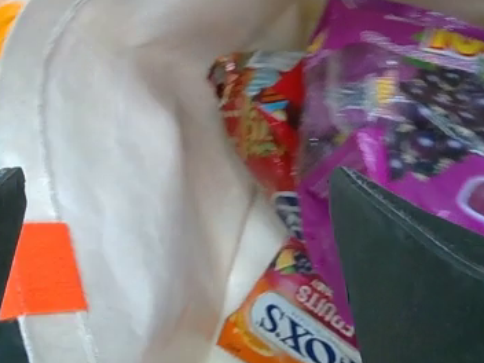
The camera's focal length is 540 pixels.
To widen the gap between the red crisp packet @ (x=257, y=85) and the crinkly purple snack packet @ (x=429, y=103), which way in the picture should the red crisp packet @ (x=257, y=85) be slid, left or right?
left
Working rightmost-first in the camera view, which should be grasped before the other, the orange packet @ (x=285, y=330) or the crinkly purple snack packet @ (x=429, y=103)?
the crinkly purple snack packet
Which side of the red crisp packet @ (x=257, y=85) is its far side from the gripper, right or left, as the camera sees it?
right
Suppose the orange packet @ (x=285, y=330) stays put and the gripper edges right from the camera's view. Does the gap between them shrink?
yes
With y growing downward, would a filter keeping objects whose y is greater than the y of the red crisp packet @ (x=257, y=85) keep the orange packet @ (x=285, y=330)?
yes
If the orange packet @ (x=285, y=330) gets picked up only if it is not closer to the camera than the crinkly purple snack packet @ (x=429, y=103), does the orange packet @ (x=285, y=330) get picked up?
yes
